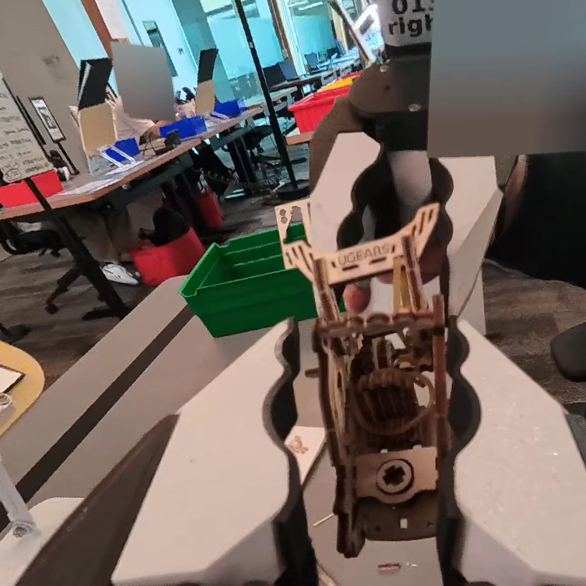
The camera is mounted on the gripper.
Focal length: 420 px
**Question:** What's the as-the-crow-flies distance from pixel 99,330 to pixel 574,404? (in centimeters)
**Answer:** About 263.2 centimeters.

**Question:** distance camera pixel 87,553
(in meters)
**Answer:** About 0.066 meters.

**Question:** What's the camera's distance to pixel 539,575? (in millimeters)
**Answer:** About 49 millimeters.

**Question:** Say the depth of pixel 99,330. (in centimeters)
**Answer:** About 284.1 centimeters.

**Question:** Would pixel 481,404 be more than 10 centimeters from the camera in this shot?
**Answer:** No.

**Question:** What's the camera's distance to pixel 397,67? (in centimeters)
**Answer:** About 23.5 centimeters.

